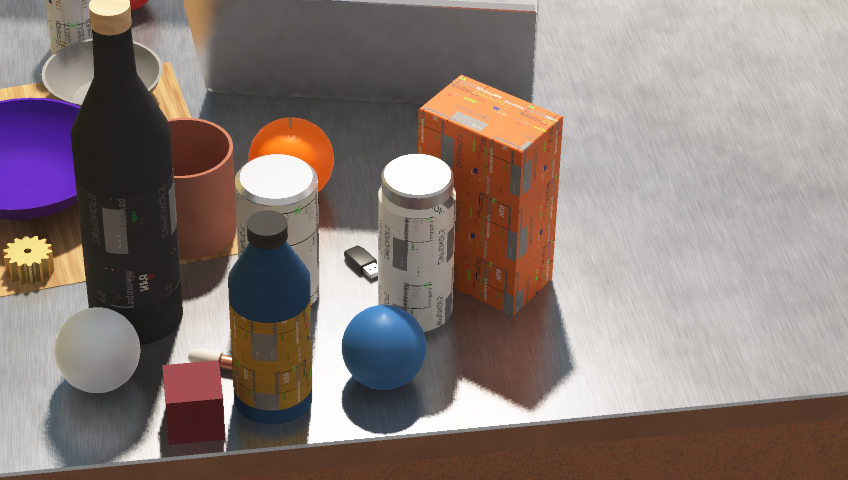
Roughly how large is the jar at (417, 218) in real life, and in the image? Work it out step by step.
Physical size ≈ 13.6 cm
Opposite edges: (417, 154), (417, 319)
Apparent size = 319 - 154 = 165 px
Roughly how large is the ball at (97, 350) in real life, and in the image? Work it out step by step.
Physical size ≈ 6.6 cm
Opposite edges: (97, 307), (97, 392)
Apparent size = 392 - 307 = 85 px
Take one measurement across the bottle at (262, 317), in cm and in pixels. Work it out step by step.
Physical size ≈ 6.0 cm
Opposite edges: (230, 319), (310, 315)
Apparent size = sqrt((310 - 230)^2 + (319 - 315)^2) = 80 px
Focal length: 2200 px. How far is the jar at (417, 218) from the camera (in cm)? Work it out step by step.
Depth = focal length * physical size / apparent size = 2200 * 13.6 / 165 = 181.3 cm
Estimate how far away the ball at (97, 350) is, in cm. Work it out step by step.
Depth = focal length * physical size / apparent size = 2200 * 6.6 / 85 = 170.8 cm
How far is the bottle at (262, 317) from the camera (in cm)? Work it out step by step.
Depth = focal length * physical size / apparent size = 2200 * 6.0 / 80 = 165.0 cm
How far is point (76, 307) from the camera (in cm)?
181.1
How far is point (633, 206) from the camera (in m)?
1.93
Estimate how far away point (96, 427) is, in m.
1.70
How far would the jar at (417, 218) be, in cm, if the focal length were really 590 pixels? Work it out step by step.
Depth = focal length * physical size / apparent size = 590 * 13.6 / 165 = 48.6 cm
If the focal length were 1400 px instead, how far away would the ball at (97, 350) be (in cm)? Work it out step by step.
Depth = focal length * physical size / apparent size = 1400 * 6.6 / 85 = 108.7 cm
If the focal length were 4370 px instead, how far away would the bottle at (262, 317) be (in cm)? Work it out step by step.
Depth = focal length * physical size / apparent size = 4370 * 6.0 / 80 = 327.8 cm
